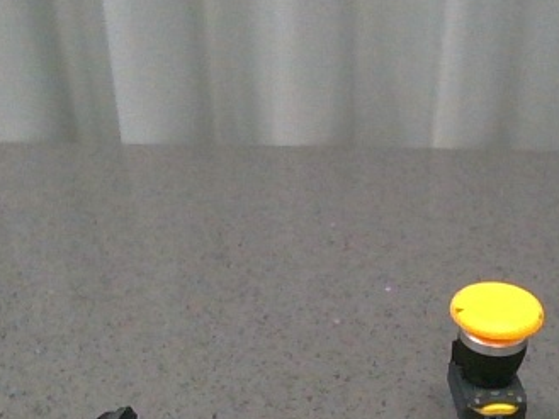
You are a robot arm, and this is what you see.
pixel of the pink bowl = Not in this picture.
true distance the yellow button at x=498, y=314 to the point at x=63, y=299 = 0.284 metres.
